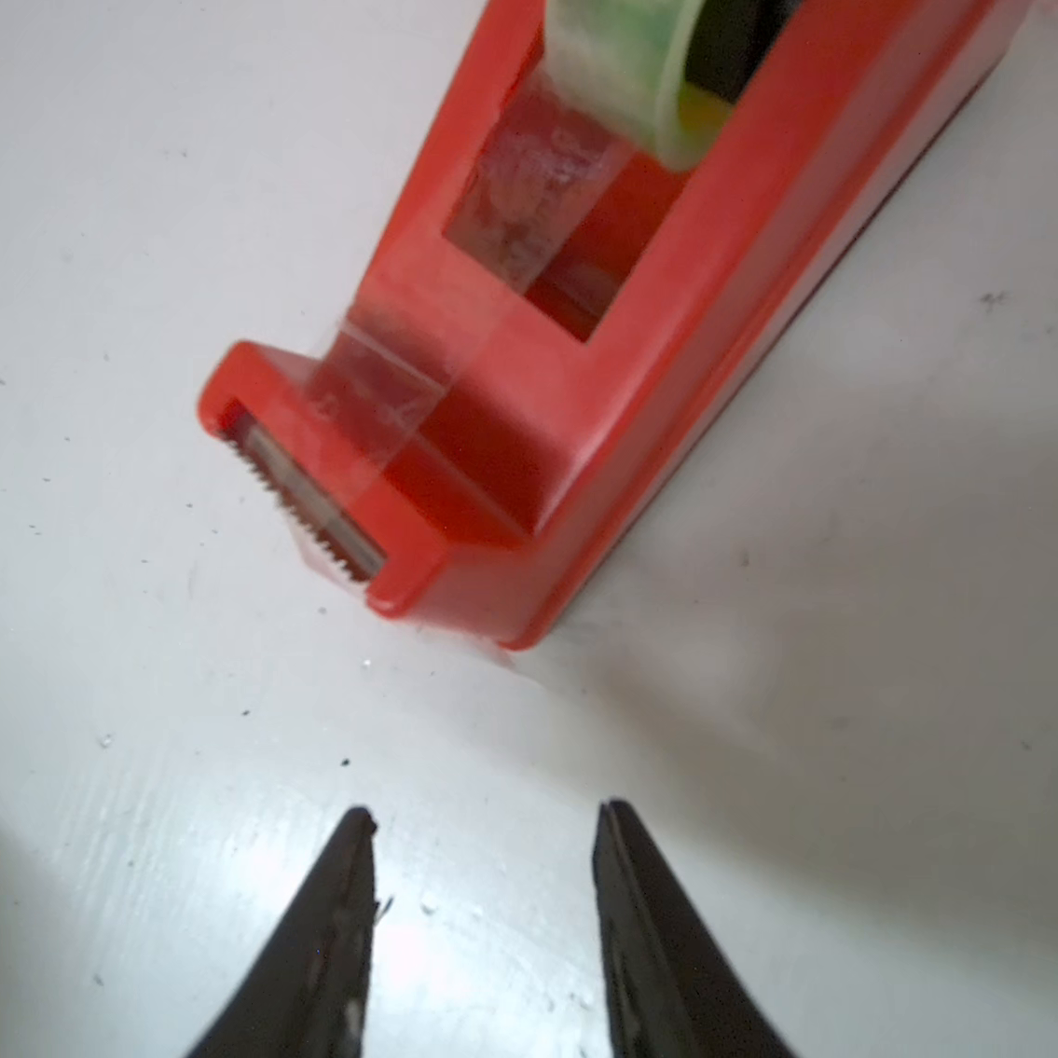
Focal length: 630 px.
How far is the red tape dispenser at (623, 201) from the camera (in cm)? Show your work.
True size ≈ 6.7 cm
Opposite edges: (457, 70), (785, 329)
Size in the image = √((785 - 457)² + (329 - 70)²) = 418 px
Distance from the camera = focal length × true size / size in the image = 630 × 6.7 / 418 = 10.1 cm
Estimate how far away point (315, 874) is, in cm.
7.9
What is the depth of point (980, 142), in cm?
12.8
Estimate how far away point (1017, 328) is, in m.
0.123
